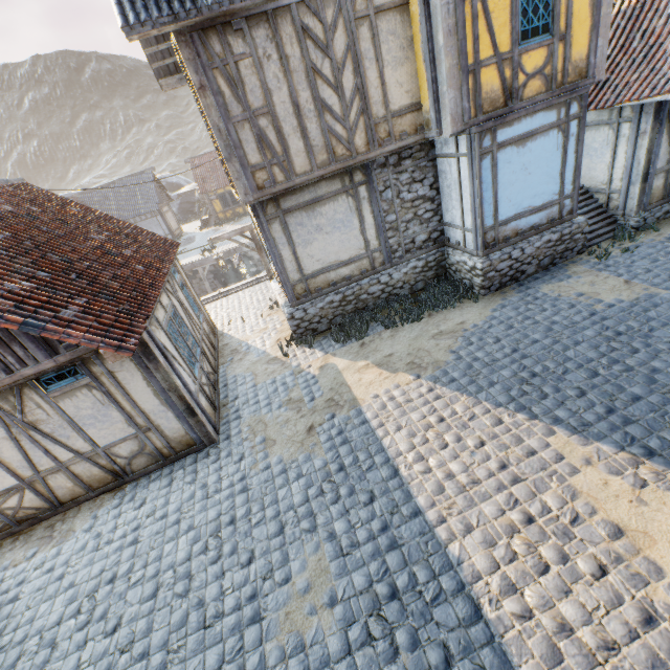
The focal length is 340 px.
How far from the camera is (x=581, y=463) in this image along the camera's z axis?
15.7ft

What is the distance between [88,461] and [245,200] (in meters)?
6.15

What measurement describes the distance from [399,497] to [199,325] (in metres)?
7.42

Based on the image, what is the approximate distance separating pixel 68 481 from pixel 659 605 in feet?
29.8

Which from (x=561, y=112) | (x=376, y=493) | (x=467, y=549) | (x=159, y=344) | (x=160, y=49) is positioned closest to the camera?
(x=467, y=549)

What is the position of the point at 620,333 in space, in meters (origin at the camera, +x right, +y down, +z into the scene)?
(5.60, -0.03, 6.57)

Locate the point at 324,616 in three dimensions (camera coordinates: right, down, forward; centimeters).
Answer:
(-14, 347, 414)

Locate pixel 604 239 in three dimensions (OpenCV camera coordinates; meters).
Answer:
(7.71, -2.74, 9.59)

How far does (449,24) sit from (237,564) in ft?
32.8

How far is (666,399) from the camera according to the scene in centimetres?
520

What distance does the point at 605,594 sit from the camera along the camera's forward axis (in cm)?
360

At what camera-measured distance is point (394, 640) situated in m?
3.77

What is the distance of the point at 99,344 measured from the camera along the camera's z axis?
4754 mm

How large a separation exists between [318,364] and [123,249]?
5706mm

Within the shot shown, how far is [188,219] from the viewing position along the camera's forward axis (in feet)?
130

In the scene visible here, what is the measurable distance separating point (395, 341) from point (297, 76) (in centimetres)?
603

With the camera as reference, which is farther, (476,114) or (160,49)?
(160,49)

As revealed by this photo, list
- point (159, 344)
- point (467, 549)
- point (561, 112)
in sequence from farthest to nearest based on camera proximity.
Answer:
point (561, 112)
point (159, 344)
point (467, 549)

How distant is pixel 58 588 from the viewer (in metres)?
5.45

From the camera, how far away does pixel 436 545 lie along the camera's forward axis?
4.43m

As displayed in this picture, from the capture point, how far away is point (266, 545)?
506cm

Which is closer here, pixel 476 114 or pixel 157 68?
pixel 476 114

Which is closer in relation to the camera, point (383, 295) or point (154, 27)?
point (154, 27)
